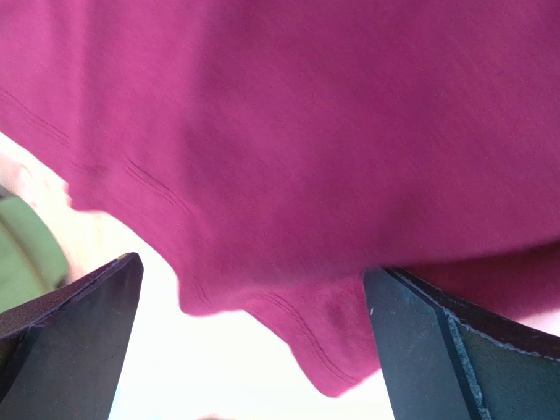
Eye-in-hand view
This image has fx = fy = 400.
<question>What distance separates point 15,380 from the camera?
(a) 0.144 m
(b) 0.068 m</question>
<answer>(b) 0.068 m</answer>
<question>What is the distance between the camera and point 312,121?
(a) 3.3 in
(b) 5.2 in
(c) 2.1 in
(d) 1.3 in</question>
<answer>(b) 5.2 in</answer>
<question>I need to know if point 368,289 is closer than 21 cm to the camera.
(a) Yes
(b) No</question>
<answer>(a) Yes</answer>
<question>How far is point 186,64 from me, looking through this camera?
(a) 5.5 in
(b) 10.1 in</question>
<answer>(a) 5.5 in</answer>
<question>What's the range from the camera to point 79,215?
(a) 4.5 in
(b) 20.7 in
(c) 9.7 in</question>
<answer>(c) 9.7 in</answer>
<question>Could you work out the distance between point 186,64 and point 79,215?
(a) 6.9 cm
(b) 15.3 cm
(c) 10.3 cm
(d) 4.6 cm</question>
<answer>(b) 15.3 cm</answer>
